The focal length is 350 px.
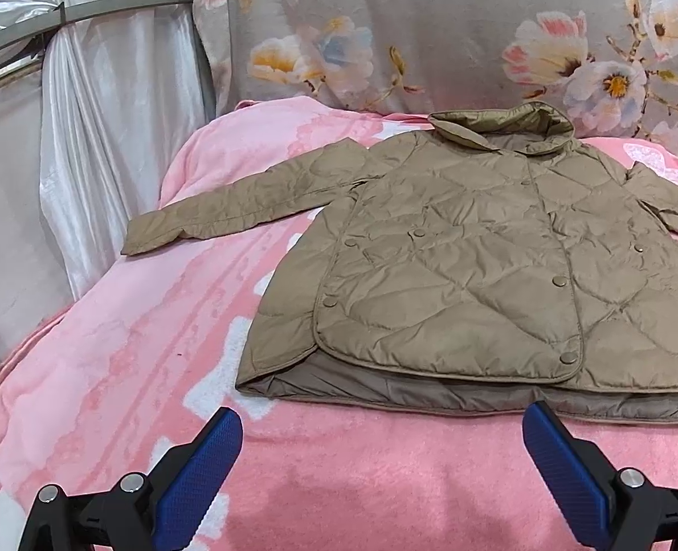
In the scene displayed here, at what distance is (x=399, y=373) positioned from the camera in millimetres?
247

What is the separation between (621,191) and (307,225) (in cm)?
48.2

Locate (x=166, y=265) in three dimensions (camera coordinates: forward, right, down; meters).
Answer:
(0.460, -0.248, -0.018)

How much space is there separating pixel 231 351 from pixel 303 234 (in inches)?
6.59

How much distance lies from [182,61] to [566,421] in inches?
33.99

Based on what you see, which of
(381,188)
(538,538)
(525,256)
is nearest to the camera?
(538,538)

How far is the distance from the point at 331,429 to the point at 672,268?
407mm

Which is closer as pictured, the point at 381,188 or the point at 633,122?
the point at 381,188

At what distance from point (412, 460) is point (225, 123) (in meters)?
0.72

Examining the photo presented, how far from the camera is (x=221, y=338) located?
335mm

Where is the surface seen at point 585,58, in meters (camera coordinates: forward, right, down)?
(0.462, 0.460, -0.447)

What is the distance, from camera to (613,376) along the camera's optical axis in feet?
0.62

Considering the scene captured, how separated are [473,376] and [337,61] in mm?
714

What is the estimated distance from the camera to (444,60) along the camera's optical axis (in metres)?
0.59

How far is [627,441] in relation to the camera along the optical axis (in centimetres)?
17.3

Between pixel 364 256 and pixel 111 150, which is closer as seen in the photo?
pixel 364 256

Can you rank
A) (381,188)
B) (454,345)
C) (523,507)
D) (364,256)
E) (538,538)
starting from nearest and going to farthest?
(538,538) < (523,507) < (454,345) < (364,256) < (381,188)

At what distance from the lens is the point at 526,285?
27.1 cm

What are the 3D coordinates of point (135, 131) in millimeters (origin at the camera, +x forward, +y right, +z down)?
(539, -386, -274)

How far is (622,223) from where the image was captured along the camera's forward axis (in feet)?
1.11

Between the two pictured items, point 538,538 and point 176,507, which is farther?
point 538,538

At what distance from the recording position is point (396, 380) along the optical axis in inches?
9.60

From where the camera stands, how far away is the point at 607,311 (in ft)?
0.79
